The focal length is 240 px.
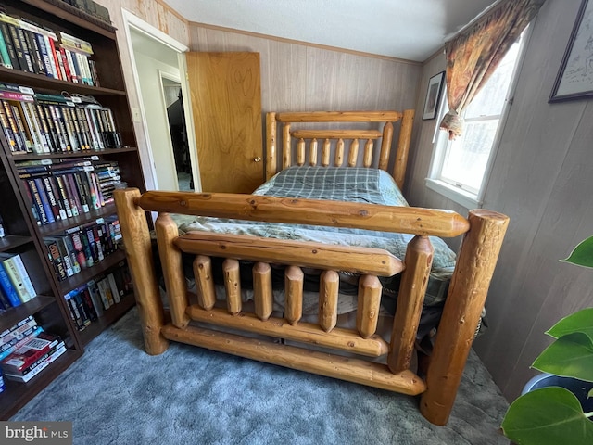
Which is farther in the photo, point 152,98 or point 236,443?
point 152,98

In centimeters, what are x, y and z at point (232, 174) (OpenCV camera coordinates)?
(-77, -57, 293)

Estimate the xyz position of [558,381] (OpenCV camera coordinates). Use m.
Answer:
(0.77, 0.47, 0.72)

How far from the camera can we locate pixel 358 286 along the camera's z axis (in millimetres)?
1017

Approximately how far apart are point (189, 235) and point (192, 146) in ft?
7.41

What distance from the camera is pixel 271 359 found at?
1.19 meters

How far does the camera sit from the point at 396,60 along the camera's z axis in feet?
8.09

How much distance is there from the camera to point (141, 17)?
78.8 inches

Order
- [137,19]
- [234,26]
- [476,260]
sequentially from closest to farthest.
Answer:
[476,260]
[137,19]
[234,26]

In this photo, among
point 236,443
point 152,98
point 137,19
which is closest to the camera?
point 236,443

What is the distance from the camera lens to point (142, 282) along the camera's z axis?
3.97ft

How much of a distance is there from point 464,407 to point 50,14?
9.22ft

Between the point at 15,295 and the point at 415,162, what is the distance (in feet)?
10.0

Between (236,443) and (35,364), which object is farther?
(35,364)

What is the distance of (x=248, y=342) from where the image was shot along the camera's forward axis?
48.3 inches

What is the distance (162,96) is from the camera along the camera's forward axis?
392 centimetres

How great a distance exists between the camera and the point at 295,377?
125cm

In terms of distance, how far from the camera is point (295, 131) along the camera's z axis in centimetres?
270

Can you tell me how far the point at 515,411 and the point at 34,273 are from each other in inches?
72.1

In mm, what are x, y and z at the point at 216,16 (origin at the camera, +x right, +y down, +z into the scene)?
(-772, -1986, 2354)

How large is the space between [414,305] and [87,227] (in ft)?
6.06

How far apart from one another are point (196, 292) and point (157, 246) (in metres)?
0.33
